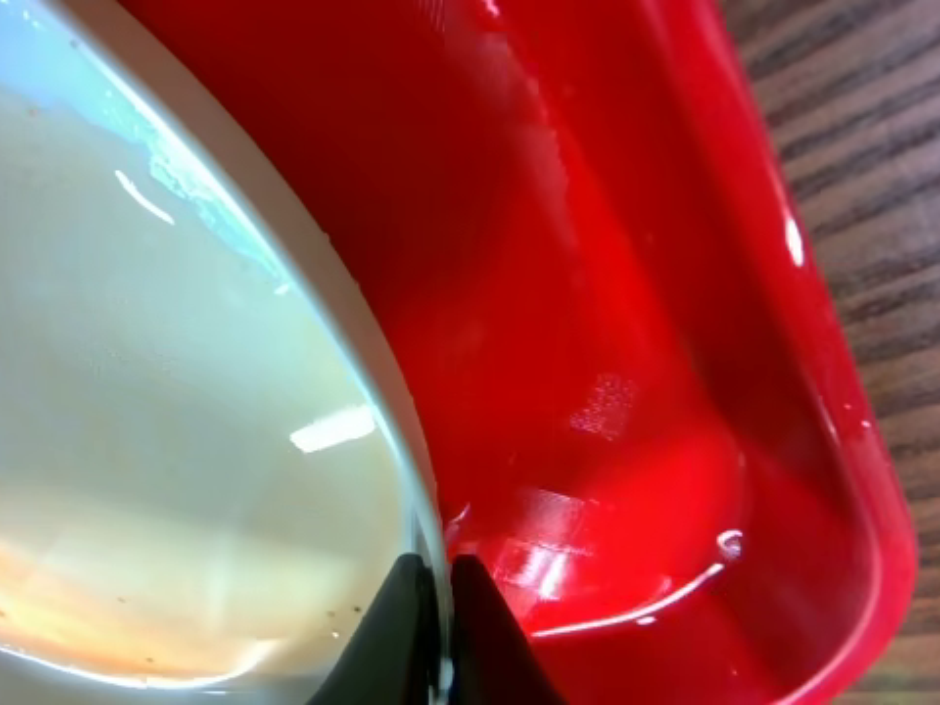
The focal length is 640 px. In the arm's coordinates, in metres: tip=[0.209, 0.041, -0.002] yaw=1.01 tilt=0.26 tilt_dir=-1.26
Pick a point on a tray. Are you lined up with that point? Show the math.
Tray: at (639, 353)
Where the gripper would land: (445, 542)
Gap right in the picture ≈ 0.023 m
Gap up in the picture ≈ 0.039 m
Picture right, in the arm's axes = (cos(yaw), sin(yaw)) = (cos(1.01), sin(1.01)) = (0.532, 0.847)
Picture up, in the arm's axes = (-sin(yaw), cos(yaw)) = (-0.847, 0.532)
Move = gap right · picture right + gap up · picture up = 0.023 · (0.532, 0.847) + 0.039 · (-0.847, 0.532) = (-0.021, 0.040) m
Goal = tip + move = (0.209, 0.041) + (-0.021, 0.040) = (0.188, 0.081) m
Distance to move = √((-0.021)² + 0.040²) = 0.045 m
Lined up (within 0.02 m)? 0.045 ≥ 0.02, so no
